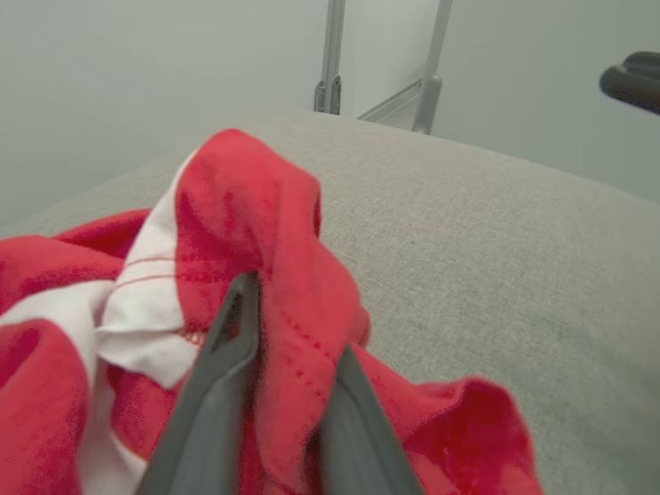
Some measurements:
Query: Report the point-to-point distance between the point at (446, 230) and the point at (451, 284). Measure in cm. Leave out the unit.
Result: 6.9
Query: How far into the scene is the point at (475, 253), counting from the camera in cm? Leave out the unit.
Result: 33.1
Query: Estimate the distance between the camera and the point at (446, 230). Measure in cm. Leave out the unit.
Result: 35.5
